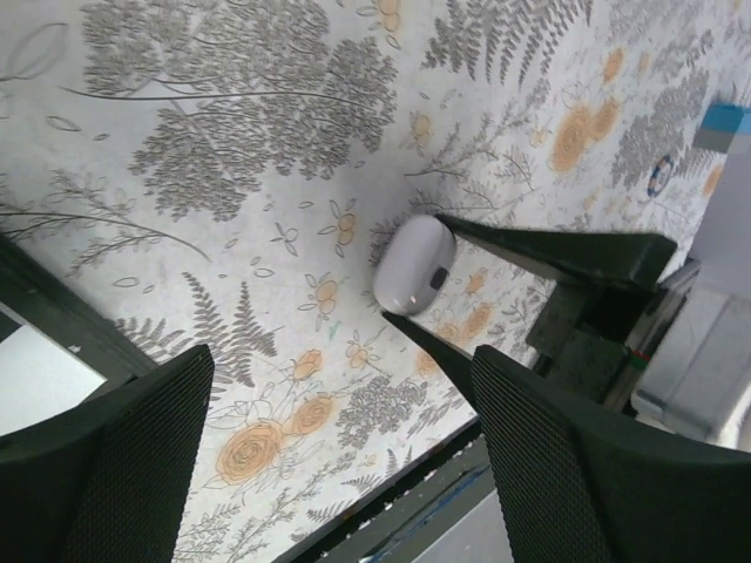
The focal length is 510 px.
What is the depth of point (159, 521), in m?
0.108
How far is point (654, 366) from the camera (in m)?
0.146
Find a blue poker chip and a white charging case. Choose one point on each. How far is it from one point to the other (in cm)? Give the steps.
Blue poker chip: at (665, 164), depth ≈ 47.6 cm
White charging case: at (417, 263), depth ≈ 25.5 cm
Gap across the image ≈ 28.6 cm
Depth gap = 47.6 - 25.5 = 22.1 cm
Total distance = √(gap across the image² + depth gap²) = √(28.6² + 22.1²) = 36.1 cm
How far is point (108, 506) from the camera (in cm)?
8.6
